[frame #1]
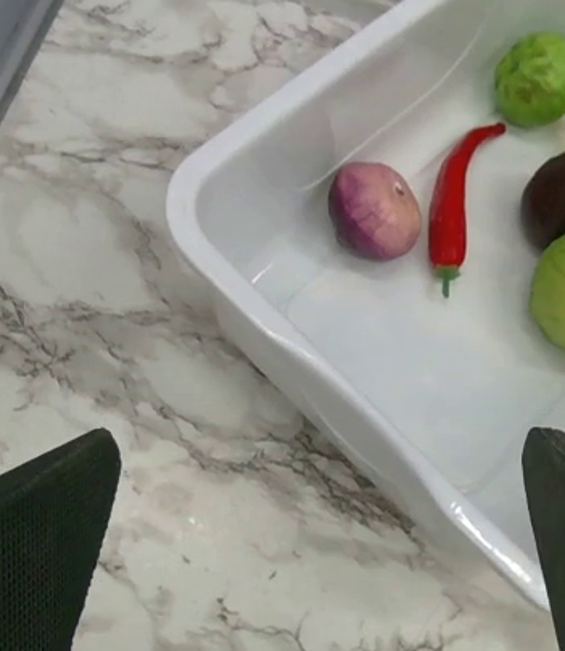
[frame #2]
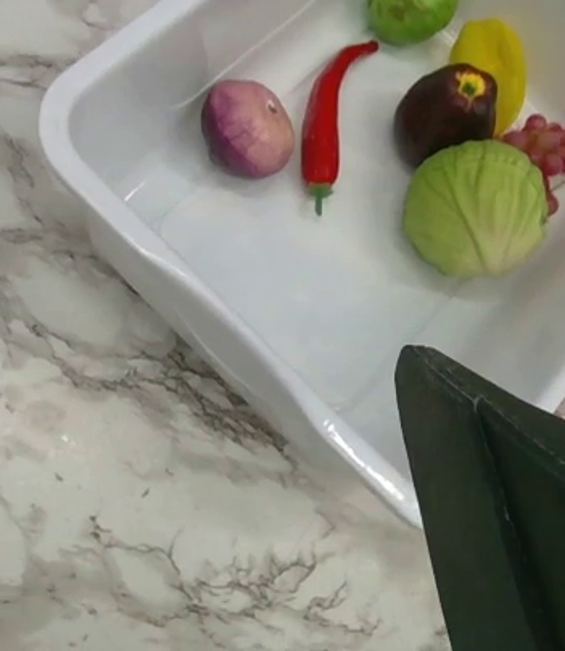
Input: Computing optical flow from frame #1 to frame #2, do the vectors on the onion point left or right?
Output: Left
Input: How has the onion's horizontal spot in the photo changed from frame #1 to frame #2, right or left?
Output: Left
